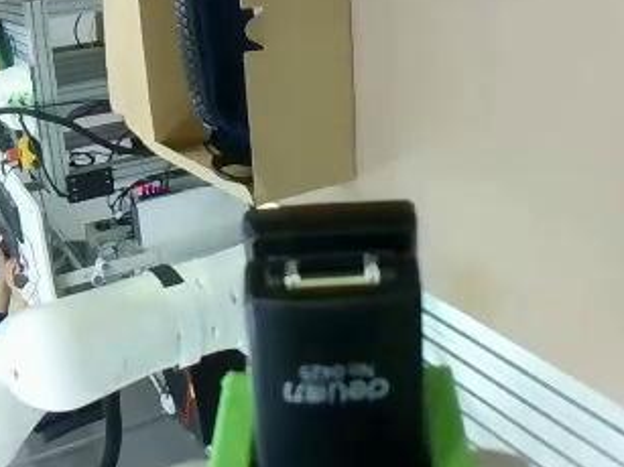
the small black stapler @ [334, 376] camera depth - 11.9 cm
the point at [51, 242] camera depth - 235.0 cm
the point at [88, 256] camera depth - 238.6 cm
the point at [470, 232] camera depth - 44.2 cm
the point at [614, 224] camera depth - 35.0 cm
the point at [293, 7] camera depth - 46.2 cm
